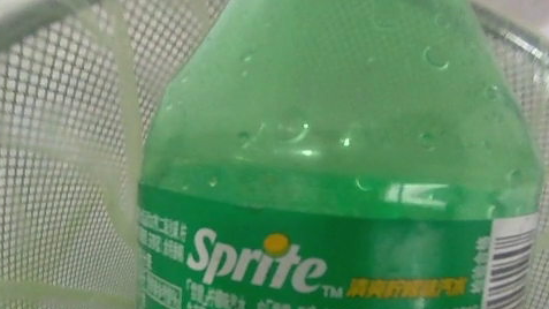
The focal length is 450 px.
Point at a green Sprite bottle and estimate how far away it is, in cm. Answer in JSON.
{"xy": [341, 216], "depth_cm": 5.3}
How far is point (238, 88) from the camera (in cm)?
6.3
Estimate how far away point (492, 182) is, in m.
0.060
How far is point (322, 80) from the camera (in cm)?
6.1
